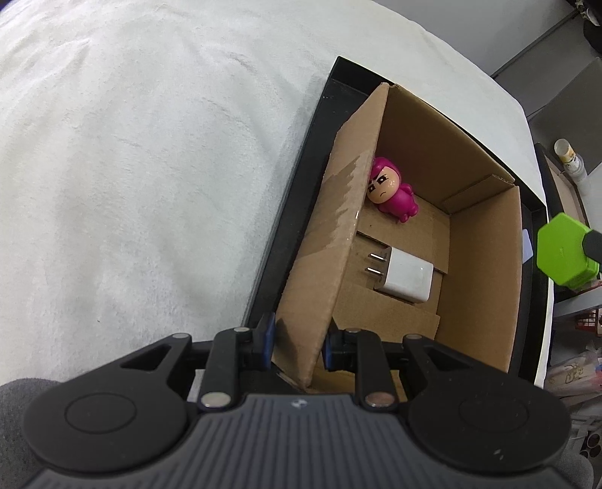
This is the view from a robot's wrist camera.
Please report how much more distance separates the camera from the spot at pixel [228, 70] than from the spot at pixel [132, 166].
1.9 inches
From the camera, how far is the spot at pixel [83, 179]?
6.6 inches
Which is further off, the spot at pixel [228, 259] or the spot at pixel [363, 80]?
the spot at pixel [363, 80]
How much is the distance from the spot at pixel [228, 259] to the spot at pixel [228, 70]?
7.4 inches
